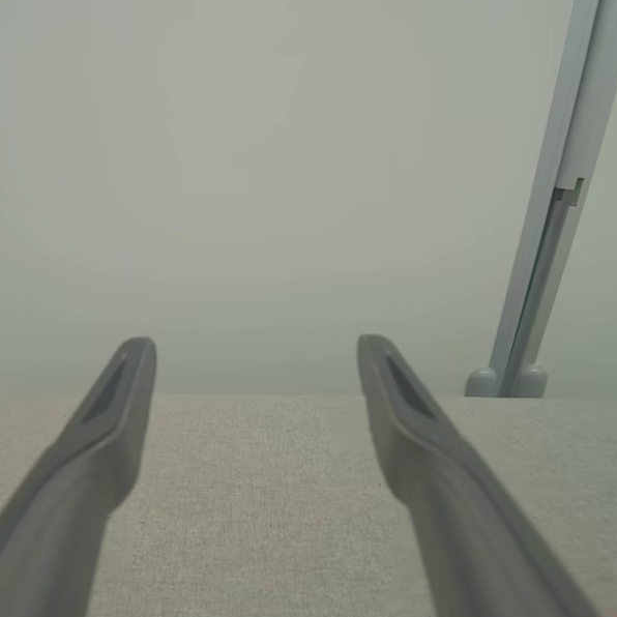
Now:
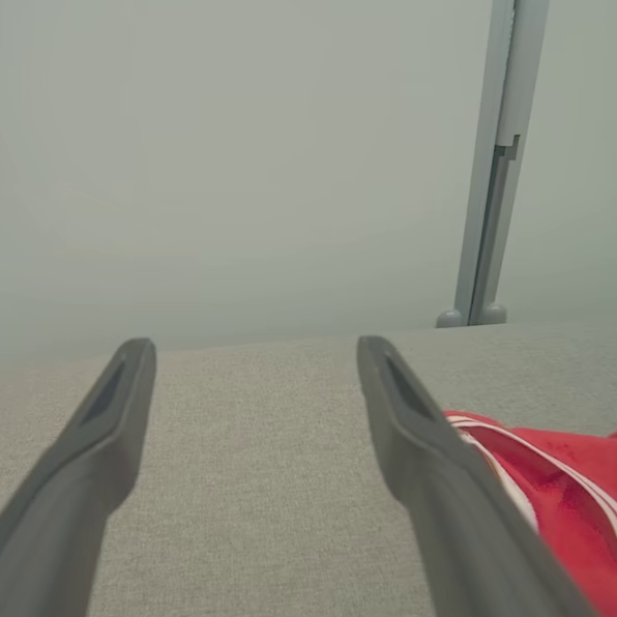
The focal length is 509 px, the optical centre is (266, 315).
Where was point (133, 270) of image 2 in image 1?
[127, 291]
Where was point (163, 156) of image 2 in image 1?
[175, 165]
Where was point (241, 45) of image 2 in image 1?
[278, 46]
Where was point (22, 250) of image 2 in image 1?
[2, 255]
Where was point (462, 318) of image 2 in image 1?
[496, 380]
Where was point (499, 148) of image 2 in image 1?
[558, 191]
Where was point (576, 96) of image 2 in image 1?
out of view
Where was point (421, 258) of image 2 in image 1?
[458, 308]
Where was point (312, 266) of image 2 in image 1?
[332, 305]
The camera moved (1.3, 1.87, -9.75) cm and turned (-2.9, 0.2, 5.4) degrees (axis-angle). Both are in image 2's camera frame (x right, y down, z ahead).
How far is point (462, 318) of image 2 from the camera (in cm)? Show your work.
Match in image 1: (496, 380)
Lens distortion: small
Corrected for the turn = (496, 380) rotated by (2.9, -0.2, -5.4) degrees = (497, 332)
Disparity in x = 497 − 462 = 35 px
Pixels from centre = 497 − 266 = 231 px
Depth = (focal length × move right − pixels from centre × move ahead) ÷ disparity = (509 × 1.3 − 231 × (-9.75)) ÷ 35 = (661.7 − (-2252.25)) ÷ 35 = 2913.95 ÷ 35 = 83.3 cm
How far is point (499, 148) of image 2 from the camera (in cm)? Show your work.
Match in image 1: (558, 191)
Lens distortion: small
Corrected for the turn = (558, 191) rotated by (2.9, -0.2, -5.4) degrees = (546, 136)
Disparity in x = 546 − 499 = 47 px
Pixels from centre = 546 − 266 = 280 px
Depth = (focal length × move right − pixels from centre × move ahead) ÷ disparity = (509 × 1.3 − 280 × (-9.75)) ÷ 47 = (661.7 − (-2730)) ÷ 47 = 3391.7 ÷ 47 = 72.2 cm
